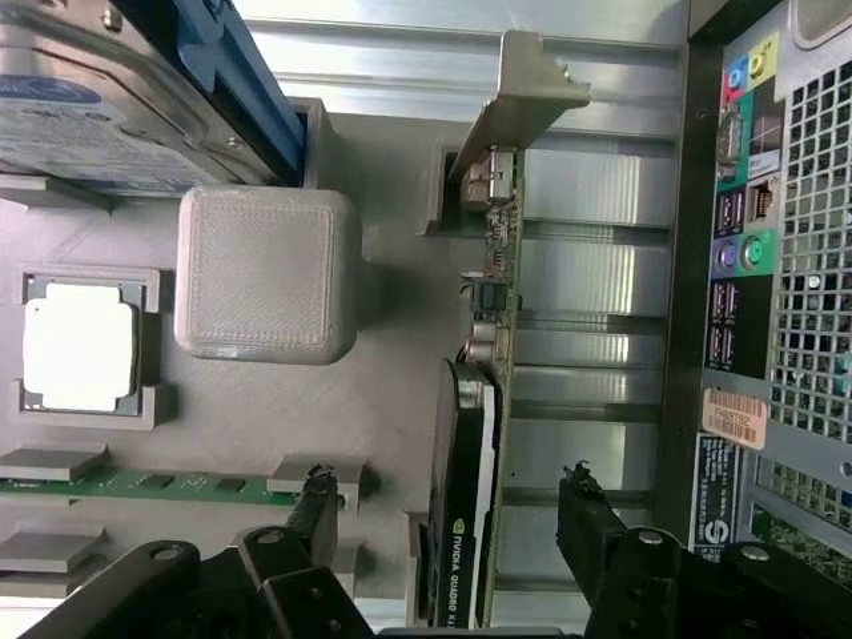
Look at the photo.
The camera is 22.6 cm above the table.
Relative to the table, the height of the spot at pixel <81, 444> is 0.0 cm.
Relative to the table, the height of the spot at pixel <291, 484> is 2.2 cm.
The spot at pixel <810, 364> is 7.2 cm above the table.
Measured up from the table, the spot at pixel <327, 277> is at 14.1 cm.
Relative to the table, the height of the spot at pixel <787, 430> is 6.7 cm.
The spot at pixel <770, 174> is 5.1 cm above the table.
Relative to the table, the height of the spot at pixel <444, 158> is 4.2 cm.
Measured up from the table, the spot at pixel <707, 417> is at 2.3 cm.
